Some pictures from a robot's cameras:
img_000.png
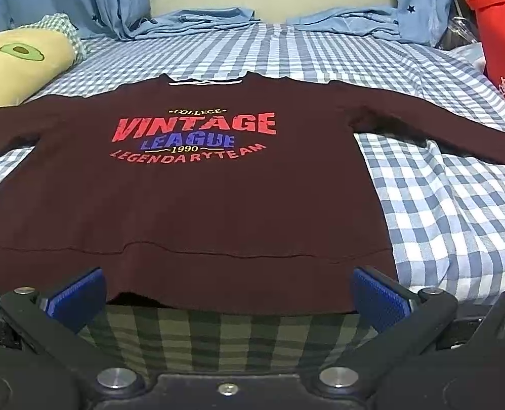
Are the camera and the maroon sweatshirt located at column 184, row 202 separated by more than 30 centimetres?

yep

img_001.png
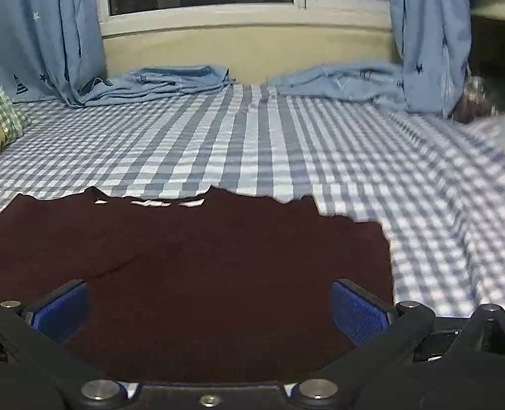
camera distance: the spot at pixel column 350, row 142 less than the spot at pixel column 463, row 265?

nope

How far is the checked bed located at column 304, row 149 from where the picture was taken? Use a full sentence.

The distance from the camera to the checked bed located at column 304, row 149 comes out to 79.3 centimetres.

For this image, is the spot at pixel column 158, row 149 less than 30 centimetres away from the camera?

nope

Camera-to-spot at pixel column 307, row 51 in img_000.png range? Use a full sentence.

The distance between the lens and the spot at pixel column 307, row 51 in img_000.png is 110.2 centimetres.

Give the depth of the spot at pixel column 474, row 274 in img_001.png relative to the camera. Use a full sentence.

The spot at pixel column 474, row 274 in img_001.png appears at a camera distance of 40.4 centimetres.

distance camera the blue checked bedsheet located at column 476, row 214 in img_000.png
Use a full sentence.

Relative to the camera, the blue checked bedsheet located at column 476, row 214 in img_000.png sits at a depth of 42.1 centimetres.

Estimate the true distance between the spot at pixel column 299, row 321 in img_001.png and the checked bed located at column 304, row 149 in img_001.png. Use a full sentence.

The 3D distance between the spot at pixel column 299, row 321 in img_001.png and the checked bed located at column 304, row 149 in img_001.png comes to 50.0 centimetres.

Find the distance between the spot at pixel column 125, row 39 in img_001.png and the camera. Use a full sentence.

Looking through the camera, the spot at pixel column 125, row 39 in img_001.png is about 130.1 centimetres away.

